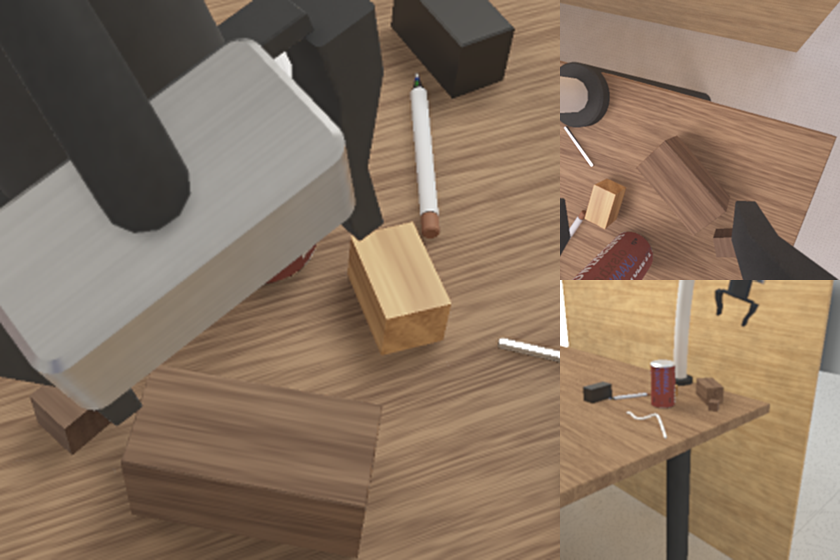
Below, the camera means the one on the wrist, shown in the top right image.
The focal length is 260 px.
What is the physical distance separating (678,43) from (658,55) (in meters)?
0.12

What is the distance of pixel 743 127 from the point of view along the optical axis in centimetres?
32.4

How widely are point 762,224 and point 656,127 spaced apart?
266 mm

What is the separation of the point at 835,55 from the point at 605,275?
1.19m

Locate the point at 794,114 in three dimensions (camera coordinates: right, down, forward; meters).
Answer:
(0.416, -0.112, 1.194)

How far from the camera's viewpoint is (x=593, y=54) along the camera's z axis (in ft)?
4.41

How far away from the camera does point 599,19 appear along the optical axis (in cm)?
131.1

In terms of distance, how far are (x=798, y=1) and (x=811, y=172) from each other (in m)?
0.50

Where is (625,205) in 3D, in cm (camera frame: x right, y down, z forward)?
(-11.0, 9.6, 37.1)

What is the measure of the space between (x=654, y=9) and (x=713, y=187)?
92.1 cm

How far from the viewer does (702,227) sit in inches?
11.68

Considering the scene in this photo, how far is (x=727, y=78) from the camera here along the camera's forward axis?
4.028ft

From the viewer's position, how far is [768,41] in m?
1.08

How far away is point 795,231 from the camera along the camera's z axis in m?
0.33

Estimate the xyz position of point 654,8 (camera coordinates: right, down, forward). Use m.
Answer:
(-0.178, -0.513, 0.996)

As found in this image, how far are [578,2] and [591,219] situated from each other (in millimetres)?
1243

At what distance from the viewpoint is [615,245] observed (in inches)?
12.99

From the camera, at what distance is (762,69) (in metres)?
1.19
